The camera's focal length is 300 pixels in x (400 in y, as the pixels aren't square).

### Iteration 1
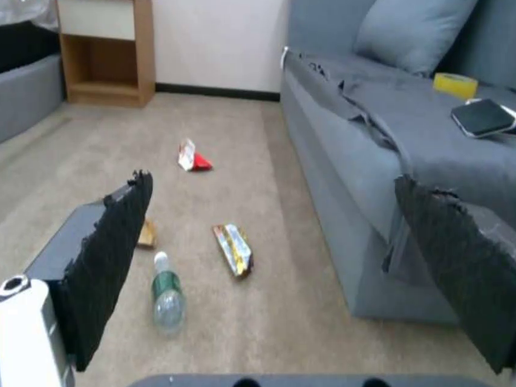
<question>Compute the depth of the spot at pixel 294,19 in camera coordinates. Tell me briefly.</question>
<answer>Approximately 5.5 feet.</answer>
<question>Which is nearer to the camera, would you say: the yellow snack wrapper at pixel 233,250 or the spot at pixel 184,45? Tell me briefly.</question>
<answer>Should be the yellow snack wrapper at pixel 233,250.</answer>
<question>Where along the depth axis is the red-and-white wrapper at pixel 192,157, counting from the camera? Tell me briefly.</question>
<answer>I'd estimate 3.6 feet.</answer>

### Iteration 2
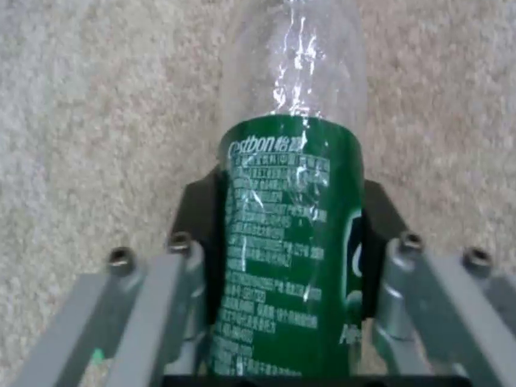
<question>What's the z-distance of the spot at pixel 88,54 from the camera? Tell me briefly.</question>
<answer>About 0.5 feet.</answer>
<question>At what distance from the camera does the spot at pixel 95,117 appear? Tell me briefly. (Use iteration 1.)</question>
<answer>Roughly 4.7 feet from the viewpoint.</answer>

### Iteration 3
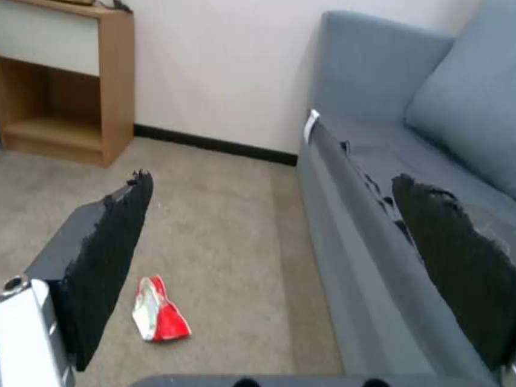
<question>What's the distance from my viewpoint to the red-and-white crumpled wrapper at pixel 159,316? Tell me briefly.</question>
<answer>That's 2.1 feet.</answer>
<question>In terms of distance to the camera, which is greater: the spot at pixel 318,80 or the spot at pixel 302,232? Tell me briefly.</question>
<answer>My answer is the spot at pixel 318,80.</answer>
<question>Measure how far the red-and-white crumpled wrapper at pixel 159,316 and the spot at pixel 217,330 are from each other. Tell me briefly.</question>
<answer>roughly 0.5 feet</answer>
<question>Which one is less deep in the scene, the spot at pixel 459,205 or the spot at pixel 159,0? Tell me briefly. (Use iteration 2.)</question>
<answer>Should be the spot at pixel 459,205.</answer>
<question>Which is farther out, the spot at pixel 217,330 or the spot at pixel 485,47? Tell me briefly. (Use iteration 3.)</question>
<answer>The more distant is the spot at pixel 485,47.</answer>
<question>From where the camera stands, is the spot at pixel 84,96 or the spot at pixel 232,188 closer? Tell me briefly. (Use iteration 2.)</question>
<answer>Looks like the spot at pixel 232,188.</answer>
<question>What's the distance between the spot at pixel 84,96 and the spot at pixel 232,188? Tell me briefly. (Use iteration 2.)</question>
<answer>Straight line: 0.4 feet.</answer>
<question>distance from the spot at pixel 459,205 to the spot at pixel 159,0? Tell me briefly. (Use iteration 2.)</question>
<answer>Just about 0.5 feet.</answer>
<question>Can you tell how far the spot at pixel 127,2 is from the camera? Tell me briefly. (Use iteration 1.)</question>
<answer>4.7 feet from the camera.</answer>
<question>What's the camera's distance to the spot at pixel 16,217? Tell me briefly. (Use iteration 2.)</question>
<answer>Estimated at 0.5 feet.</answer>
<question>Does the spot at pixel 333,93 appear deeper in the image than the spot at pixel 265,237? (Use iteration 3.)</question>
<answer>Yes.</answer>
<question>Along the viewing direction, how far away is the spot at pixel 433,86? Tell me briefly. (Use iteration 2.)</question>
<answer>0.4 feet.</answer>
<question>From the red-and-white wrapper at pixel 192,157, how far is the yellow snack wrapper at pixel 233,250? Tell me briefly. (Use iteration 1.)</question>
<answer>Roughly 1.5 feet.</answer>
